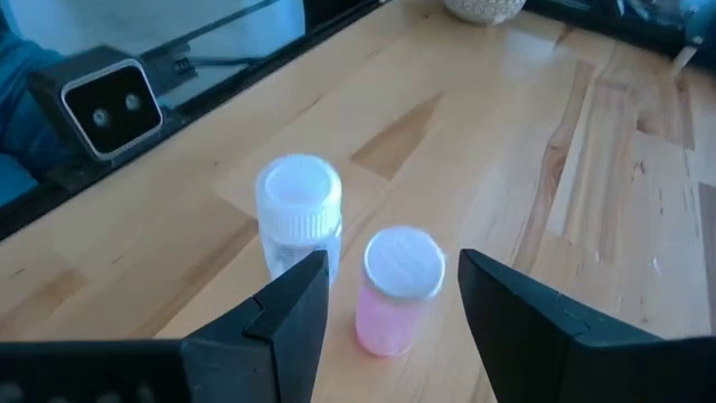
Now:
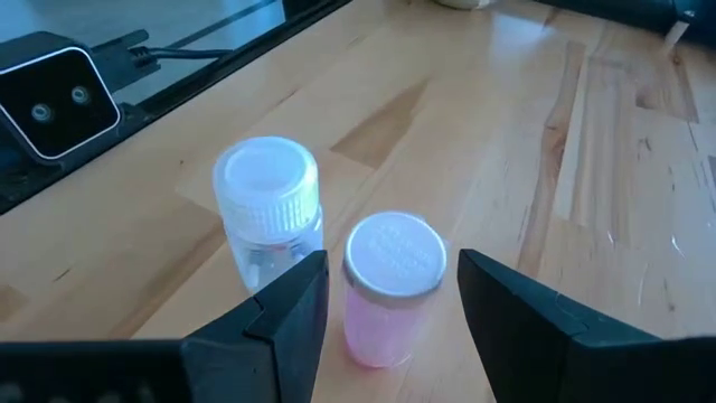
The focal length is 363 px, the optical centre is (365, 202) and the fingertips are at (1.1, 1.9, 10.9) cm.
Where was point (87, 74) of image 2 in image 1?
[140, 85]
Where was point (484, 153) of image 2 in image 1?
[488, 170]
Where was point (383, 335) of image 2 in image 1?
[388, 328]
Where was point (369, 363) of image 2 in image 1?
[376, 351]
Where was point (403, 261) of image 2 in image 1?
[409, 269]
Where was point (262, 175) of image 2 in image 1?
[295, 190]
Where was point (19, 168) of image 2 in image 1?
[74, 161]
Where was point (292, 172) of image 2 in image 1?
[320, 190]
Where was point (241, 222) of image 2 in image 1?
[276, 227]
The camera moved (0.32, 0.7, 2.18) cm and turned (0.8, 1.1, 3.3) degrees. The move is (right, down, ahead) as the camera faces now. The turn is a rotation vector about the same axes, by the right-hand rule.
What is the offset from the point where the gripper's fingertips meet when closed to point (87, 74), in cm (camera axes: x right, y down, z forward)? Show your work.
Same point in image 1: (140, 85)
Lens distortion: small
Without the rotation = (140, 85) rotated by (-0.8, -1.1, -3.3) degrees = (125, 103)
Parallax in x = 125 − 87 = 38 px
Pixels from centre = 125 − 365 = -240 px
Depth = (focal length × move right − pixels from centre × move ahead) ÷ parallax = (363 × 0.32 − (-240) × 2.18) ÷ 38 = (116.16 − (-523.2)) ÷ 38 = 639.36 ÷ 38 = 16.8 cm
Right of the camera ≈ -13.1 cm
Down from the camera ≈ -6.0 cm
From the fingertips = (right, down, depth) − fingertips = (-13.1, -6.0, 16.8) − (1.1, 1.9, 10.9) = (-14.2, -7.9, 5.9) cm
Between the fingers? no
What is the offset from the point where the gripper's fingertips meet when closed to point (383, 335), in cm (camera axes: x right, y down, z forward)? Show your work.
Same point in image 1: (388, 328)
Lens distortion: small
Without the rotation = (388, 328) rotated by (-0.8, -1.1, -3.3) degrees = (388, 332)
Parallax in x = 388 − 383 = 5 px, too small to triangulate
Depth by eye ≈ 10.5 cm
Right of the camera = (x − centre x) × depth ÷ focal length = (383 − 365) × 10.5 ÷ 363 = 0.5 cm
Down from the camera = (y − centre y) × depth ÷ focal length = (335 − 202) × 10.5 ÷ 363 = 3.8 cm
From the fingertips = (right, down, depth) − fingertips = (0.5, 3.8, 10.5) − (1.1, 1.9, 10.9) = (-0.6, 1.9, -0.4) cm
Between the fingers? maybe
